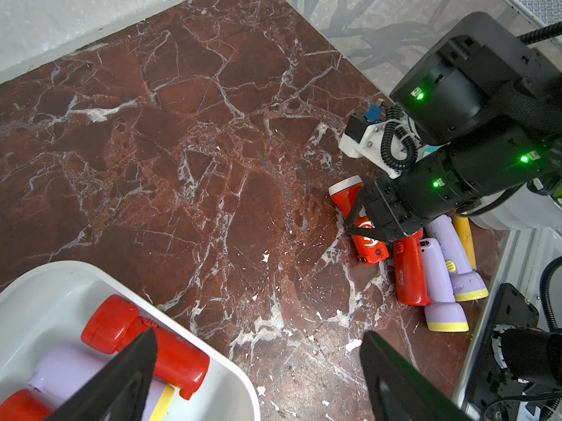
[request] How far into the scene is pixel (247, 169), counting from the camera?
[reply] 0.352 m.
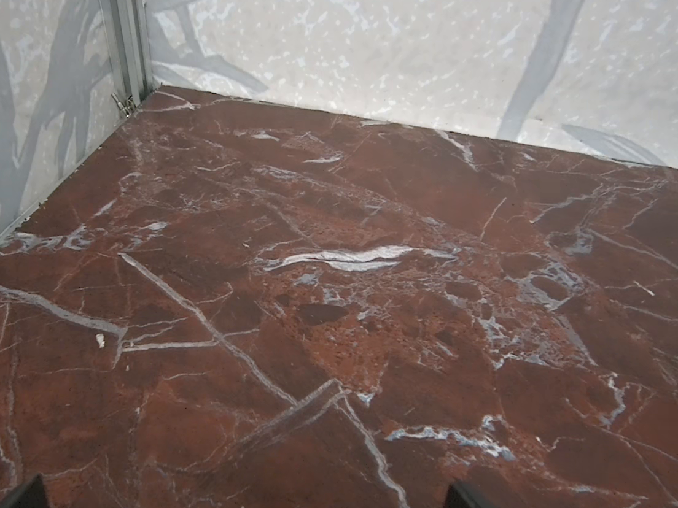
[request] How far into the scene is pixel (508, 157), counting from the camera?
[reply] 0.398 m.
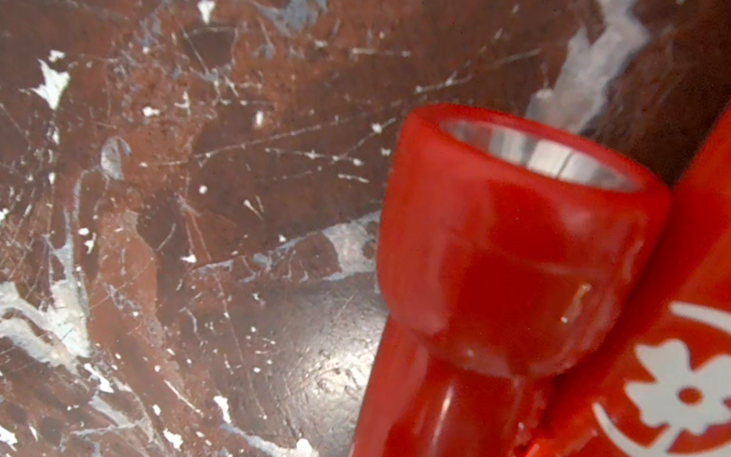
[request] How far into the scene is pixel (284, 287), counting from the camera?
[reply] 0.130 m.
